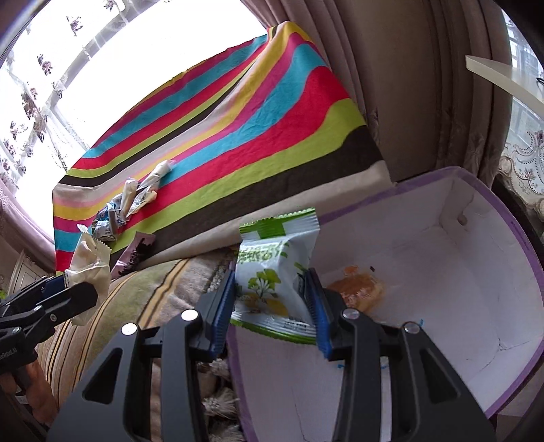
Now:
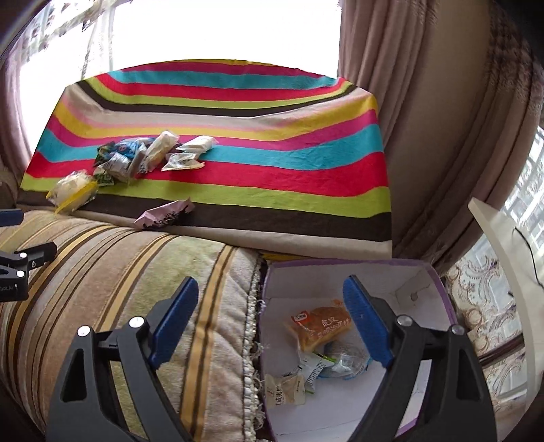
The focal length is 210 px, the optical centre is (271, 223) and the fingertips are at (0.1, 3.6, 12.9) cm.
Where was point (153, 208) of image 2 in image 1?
[121, 255]
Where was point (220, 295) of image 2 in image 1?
[154, 319]
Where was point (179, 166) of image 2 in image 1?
[140, 205]
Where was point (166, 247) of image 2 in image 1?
[123, 287]
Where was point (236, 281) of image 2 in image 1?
[182, 296]
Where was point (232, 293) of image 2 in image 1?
[170, 313]
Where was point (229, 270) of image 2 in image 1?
[174, 288]
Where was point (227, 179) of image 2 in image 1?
[183, 191]
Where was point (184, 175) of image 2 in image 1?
[151, 208]
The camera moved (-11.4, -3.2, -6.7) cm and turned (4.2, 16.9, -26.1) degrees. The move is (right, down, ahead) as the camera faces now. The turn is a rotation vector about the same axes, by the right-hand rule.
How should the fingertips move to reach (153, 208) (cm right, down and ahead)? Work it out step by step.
Same point in image 1: (121, 255)
Lens distortion: too large to triangulate
Estimated depth ≈ 25.5 cm
Right of the camera ≈ -16.3 cm
Down from the camera ≈ -2.1 cm
From the fingertips = (right, down, depth) - fingertips = (-16.3, -2.1, 25.5) - (0.1, 3.6, 12.9) = (-16.4, -5.7, 12.6) cm
Between the fingers? no
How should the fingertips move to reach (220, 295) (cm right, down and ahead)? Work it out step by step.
Same point in image 1: (154, 319)
Lens distortion: too large to triangulate
Estimated depth ≈ 16.5 cm
Right of the camera ≈ -4.3 cm
Down from the camera ≈ 6.0 cm
From the fingertips = (right, down, depth) - fingertips = (-4.3, 6.0, 16.5) - (0.1, 3.6, 12.9) = (-4.4, 2.4, 3.6) cm
Between the fingers? no
